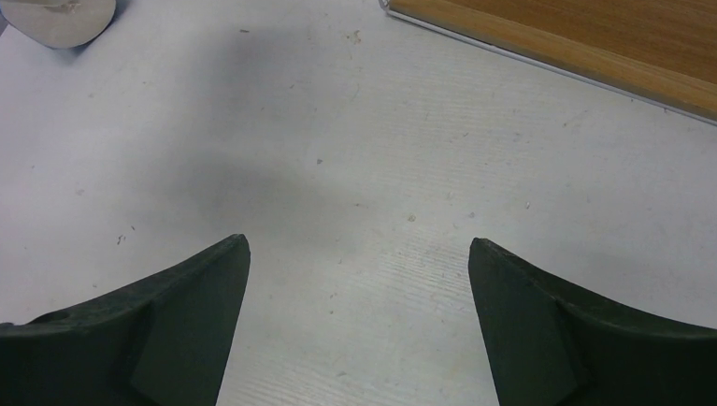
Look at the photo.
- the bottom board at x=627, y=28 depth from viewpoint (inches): 11.3
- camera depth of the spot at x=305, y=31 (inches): 15.5
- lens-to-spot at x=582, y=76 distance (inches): 11.6
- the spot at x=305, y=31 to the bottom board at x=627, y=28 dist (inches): 10.8
